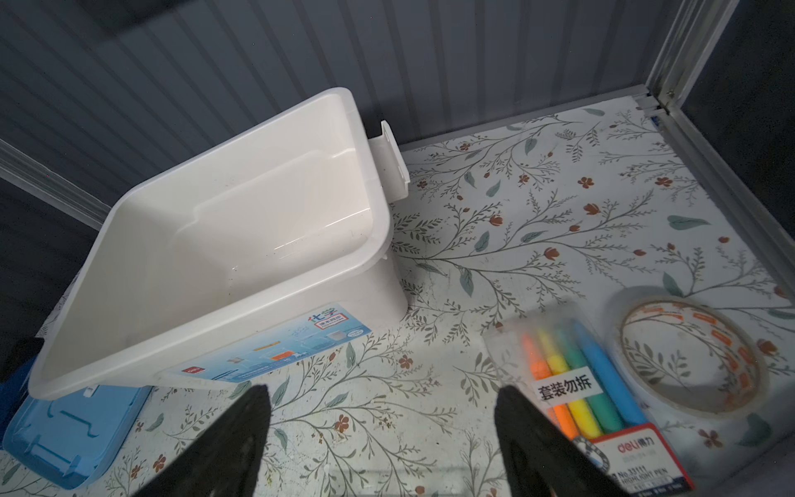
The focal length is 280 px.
Image-frame direction for moving the bin @ 238,271 into line with the gripper: left or right? -> right
Find the bin @ 238,271 in the image. Is the highlighter pack @ 548,354 to the right or left of it? -> right
Which is true of the bin @ 238,271 compared with the highlighter pack @ 548,354: it is farther from the camera, or it is closer to the camera? -> farther
